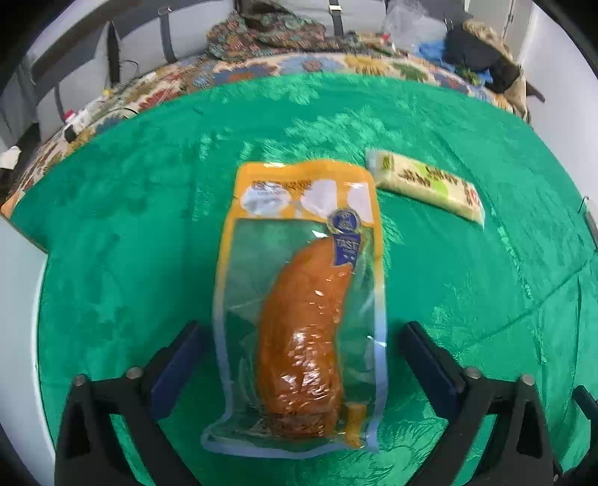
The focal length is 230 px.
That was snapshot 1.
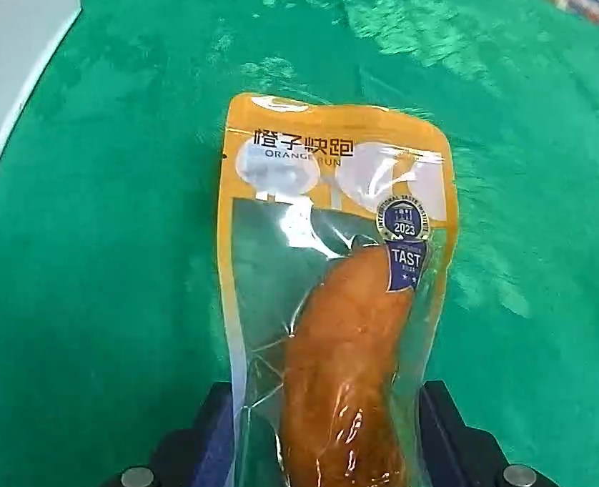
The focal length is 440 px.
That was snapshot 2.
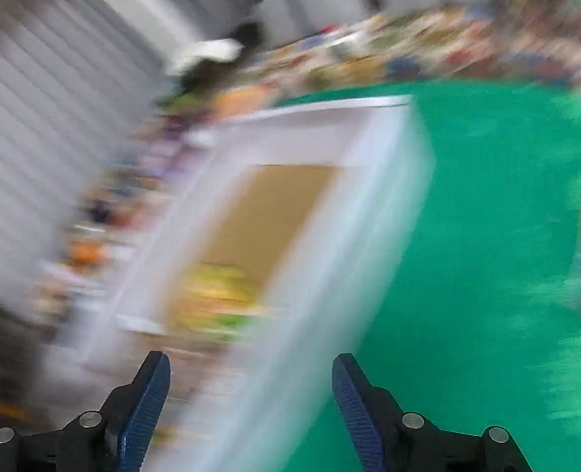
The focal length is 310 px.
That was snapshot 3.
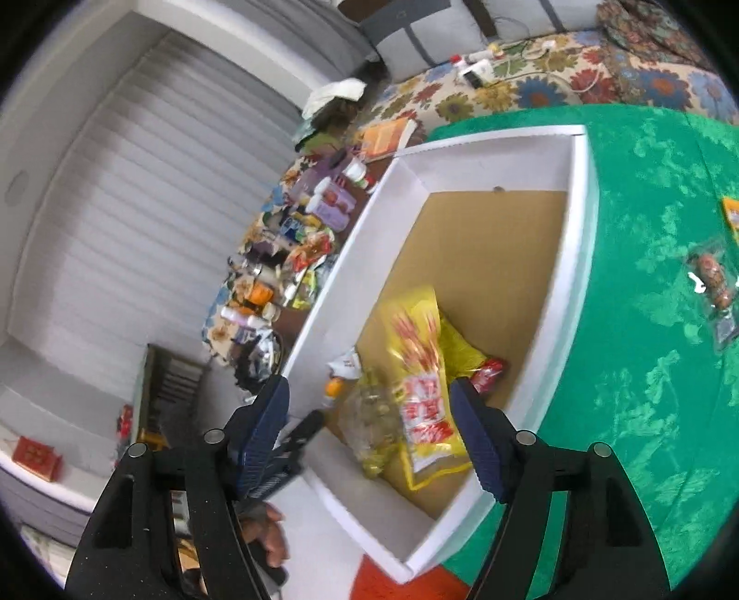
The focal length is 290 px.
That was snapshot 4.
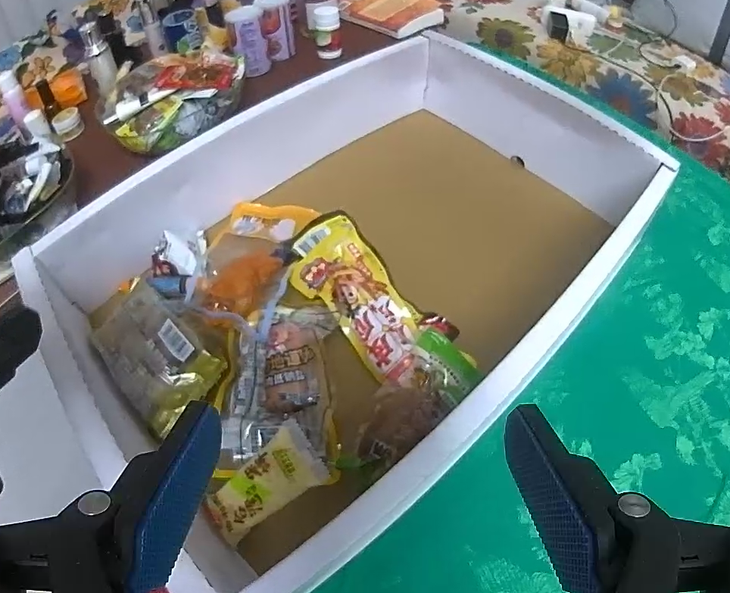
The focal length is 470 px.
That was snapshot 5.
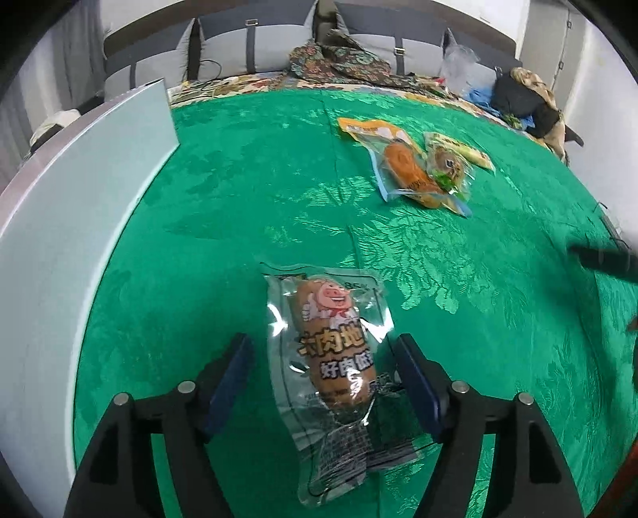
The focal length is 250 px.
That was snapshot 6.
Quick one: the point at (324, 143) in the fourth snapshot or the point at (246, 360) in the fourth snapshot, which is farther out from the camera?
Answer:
point at (324, 143) in the fourth snapshot
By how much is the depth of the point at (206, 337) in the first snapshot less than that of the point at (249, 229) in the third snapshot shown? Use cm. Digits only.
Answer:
33.5
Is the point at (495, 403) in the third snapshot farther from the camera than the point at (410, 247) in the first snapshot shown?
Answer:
Yes.
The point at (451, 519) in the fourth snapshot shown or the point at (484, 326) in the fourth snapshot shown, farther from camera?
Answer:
point at (484, 326) in the fourth snapshot shown
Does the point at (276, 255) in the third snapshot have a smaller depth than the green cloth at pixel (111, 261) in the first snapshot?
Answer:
No.
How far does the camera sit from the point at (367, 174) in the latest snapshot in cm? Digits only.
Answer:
21.2
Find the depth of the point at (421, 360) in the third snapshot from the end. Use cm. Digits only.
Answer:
33.8
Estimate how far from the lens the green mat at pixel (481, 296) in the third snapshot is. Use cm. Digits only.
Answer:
24.3
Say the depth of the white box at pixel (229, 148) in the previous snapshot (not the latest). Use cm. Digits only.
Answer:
39.0
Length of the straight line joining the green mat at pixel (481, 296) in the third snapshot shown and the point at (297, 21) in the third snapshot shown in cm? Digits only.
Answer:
139.9
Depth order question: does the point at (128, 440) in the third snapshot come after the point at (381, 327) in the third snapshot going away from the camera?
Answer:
No.
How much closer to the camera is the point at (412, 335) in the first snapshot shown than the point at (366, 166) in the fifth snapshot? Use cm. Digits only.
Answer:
38.7
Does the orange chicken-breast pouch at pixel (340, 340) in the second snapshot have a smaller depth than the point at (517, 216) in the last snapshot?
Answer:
Yes.
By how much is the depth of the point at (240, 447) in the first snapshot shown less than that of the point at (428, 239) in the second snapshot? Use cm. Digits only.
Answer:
4.1
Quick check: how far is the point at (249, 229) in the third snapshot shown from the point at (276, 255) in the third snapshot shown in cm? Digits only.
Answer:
7.9
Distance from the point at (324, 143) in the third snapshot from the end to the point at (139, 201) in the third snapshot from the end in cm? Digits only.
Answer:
141.6
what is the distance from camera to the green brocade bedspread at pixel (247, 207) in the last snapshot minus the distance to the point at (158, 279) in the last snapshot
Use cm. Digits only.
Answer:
3.9
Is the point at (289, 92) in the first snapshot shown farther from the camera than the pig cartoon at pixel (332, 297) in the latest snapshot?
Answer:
Yes.
